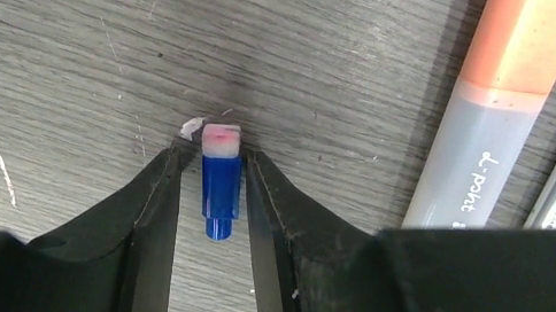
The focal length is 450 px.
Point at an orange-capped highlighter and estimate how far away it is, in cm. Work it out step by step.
Location: (540, 0)
Opposite edges: (463, 66), (546, 97)
Span in pixels = √((546 − 463)² + (97 − 66)²) = 89 px
Physical span ≈ 2.2 cm
Depth = focal length × physical span ÷ span in pixels = 450 × 2.2 ÷ 89 = 11.1 cm
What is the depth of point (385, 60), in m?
0.135
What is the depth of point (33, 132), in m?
0.150
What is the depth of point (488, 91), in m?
0.120
